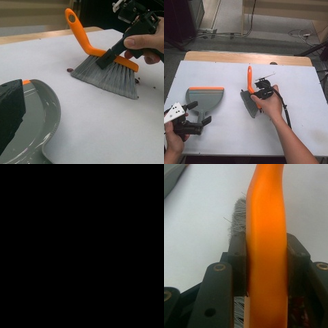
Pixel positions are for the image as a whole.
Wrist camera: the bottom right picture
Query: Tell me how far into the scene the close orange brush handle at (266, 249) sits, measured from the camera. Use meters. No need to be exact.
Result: 0.08
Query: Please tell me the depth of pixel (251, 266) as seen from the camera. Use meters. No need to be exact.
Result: 0.08
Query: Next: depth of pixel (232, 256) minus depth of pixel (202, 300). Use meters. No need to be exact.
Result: 0.02
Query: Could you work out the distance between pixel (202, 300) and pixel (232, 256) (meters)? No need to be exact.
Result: 0.03
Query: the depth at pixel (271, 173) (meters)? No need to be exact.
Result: 0.07
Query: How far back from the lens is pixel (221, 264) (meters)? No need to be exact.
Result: 0.07
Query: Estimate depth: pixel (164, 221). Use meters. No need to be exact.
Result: 0.18
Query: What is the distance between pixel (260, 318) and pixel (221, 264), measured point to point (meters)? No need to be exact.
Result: 0.03
